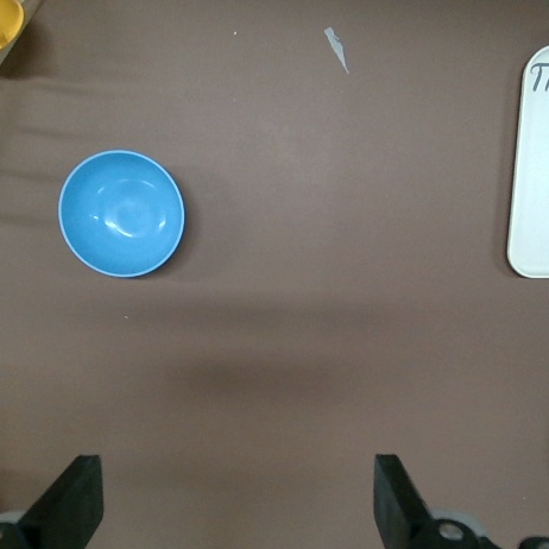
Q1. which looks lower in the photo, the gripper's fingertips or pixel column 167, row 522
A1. Pixel column 167, row 522.

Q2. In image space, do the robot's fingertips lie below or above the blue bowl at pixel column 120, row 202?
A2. Below.

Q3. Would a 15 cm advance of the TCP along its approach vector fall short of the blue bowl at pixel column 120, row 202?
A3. Yes.

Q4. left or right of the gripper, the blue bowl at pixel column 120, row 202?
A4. Left.

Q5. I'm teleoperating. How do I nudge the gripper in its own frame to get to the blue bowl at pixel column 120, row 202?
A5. 16.0 cm to the left / 13.0 cm up / 37.4 cm forward.

